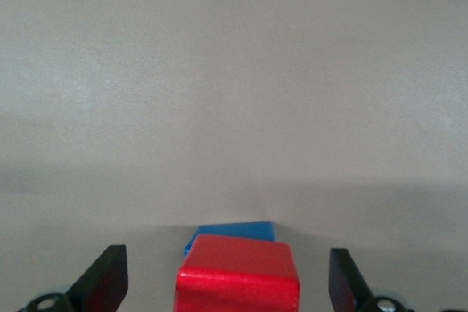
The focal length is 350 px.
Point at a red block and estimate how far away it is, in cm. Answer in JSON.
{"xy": [237, 285], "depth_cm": 14.3}
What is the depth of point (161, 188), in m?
0.235
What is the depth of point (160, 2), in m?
0.237
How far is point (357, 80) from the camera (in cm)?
23.5
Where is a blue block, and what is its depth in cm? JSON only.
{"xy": [261, 231], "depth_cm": 21.9}
